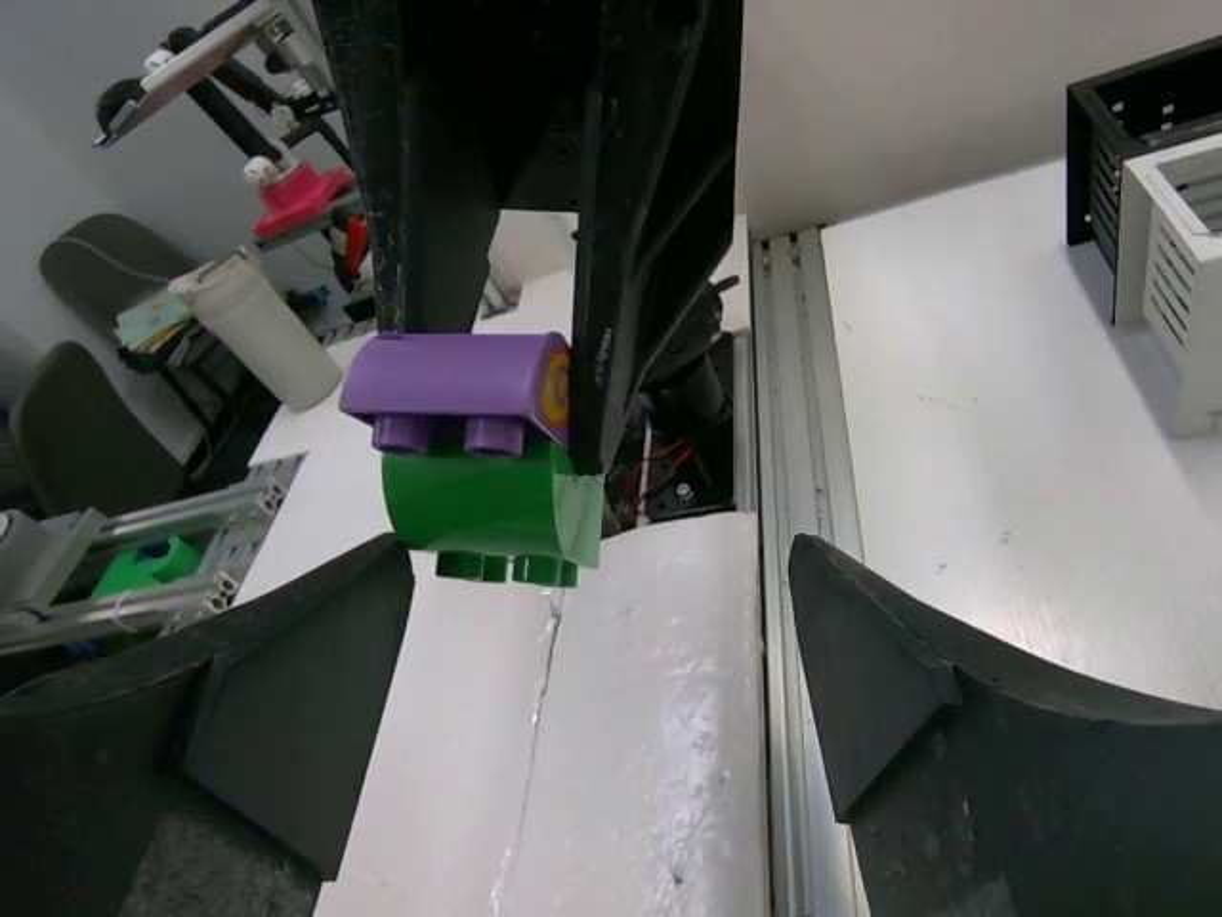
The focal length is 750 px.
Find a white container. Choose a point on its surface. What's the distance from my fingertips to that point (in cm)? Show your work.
Where the fingertips would meet: at (597, 549), depth ≈ 14.9 cm
White container: at (231, 297), depth ≈ 79.2 cm
Ahead = object depth − fingertip depth = 79.2 − 14.9 = 64.3 cm
Right of the fingertips ≈ -41.5 cm
Down from the fingertips ≈ -18.5 cm
Distance = √(ahead² + right² + down²) = √(64.3² + (-41.5)² + (-18.5)²) = 78.7 cm
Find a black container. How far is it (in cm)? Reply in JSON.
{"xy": [1148, 106], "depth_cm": 49.4}
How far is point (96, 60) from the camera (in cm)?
218.0
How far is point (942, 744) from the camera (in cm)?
7.7
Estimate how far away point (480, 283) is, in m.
0.173
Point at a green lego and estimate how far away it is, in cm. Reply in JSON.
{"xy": [482, 511], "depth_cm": 12.4}
